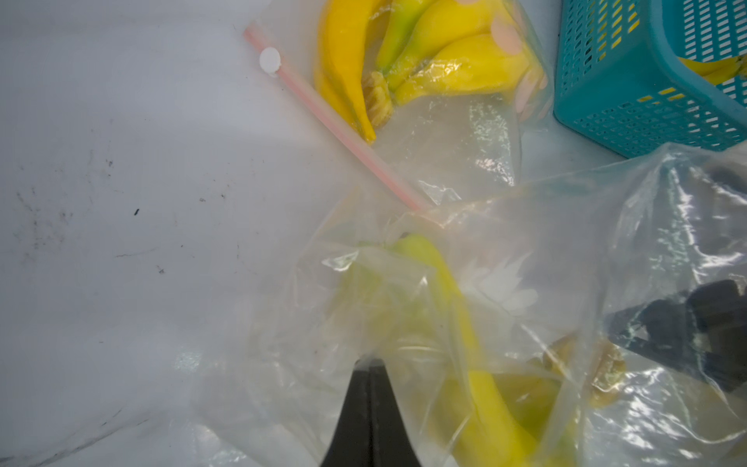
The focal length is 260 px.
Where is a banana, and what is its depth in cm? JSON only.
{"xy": [473, 67], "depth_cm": 15.7}
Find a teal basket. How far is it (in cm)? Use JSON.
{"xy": [634, 101], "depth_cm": 22.0}
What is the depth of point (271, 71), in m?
0.179
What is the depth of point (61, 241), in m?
0.154
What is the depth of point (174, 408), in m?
0.157
